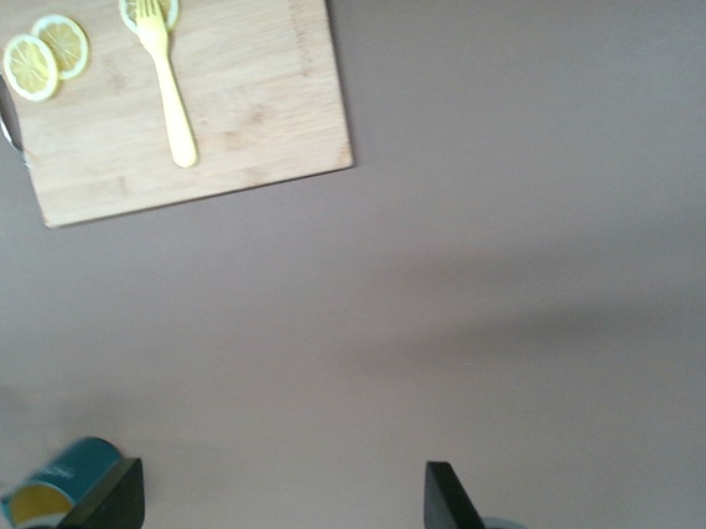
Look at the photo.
Determine the left-right offset of the cup at (58, 481) from the fingertips. 0.260 m to the left.
find the forward offset of the cup at (58, 481) from the fingertips along the tool axis 0.317 m.
In the wrist image, what vertical offset does the cup at (58, 481) have from the end effector's pointing axis? 0.170 m down.
